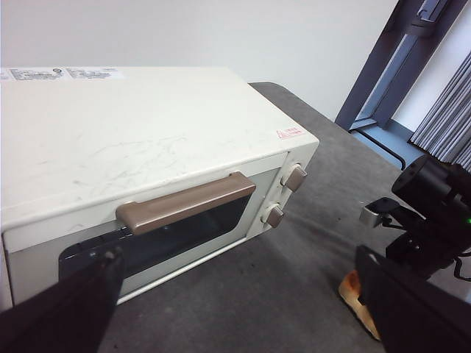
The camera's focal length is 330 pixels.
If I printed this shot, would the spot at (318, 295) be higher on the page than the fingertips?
nope
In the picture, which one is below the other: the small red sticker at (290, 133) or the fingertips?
the fingertips
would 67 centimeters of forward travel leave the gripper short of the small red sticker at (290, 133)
nope
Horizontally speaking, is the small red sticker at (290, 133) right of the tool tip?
yep
